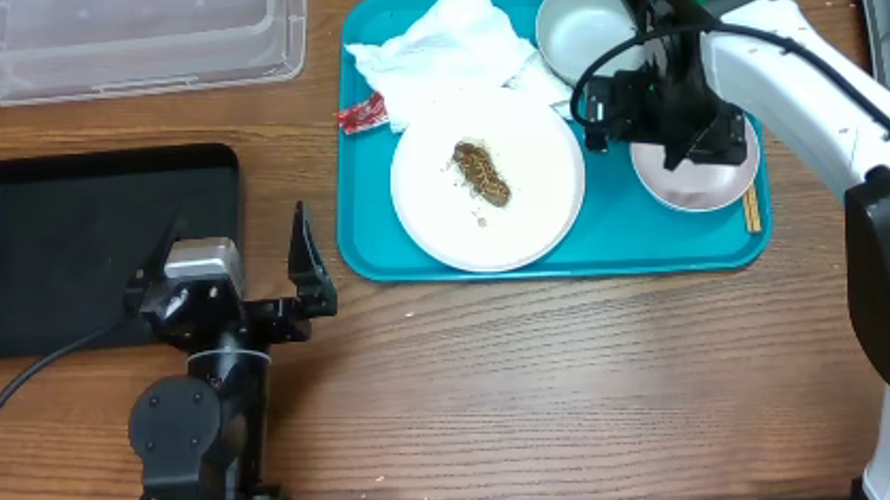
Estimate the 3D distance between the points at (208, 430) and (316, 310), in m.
0.169
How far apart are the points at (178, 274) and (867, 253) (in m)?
0.520
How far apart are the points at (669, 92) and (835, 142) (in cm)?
23.3
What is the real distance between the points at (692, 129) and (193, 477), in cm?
44.6
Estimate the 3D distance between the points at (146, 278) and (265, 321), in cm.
9.6
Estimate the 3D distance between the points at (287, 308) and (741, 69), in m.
0.357
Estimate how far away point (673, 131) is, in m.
0.791
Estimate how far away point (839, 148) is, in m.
0.522
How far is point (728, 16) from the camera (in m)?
0.627
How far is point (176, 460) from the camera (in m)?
0.582
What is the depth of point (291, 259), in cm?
70.9
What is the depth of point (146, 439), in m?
0.589
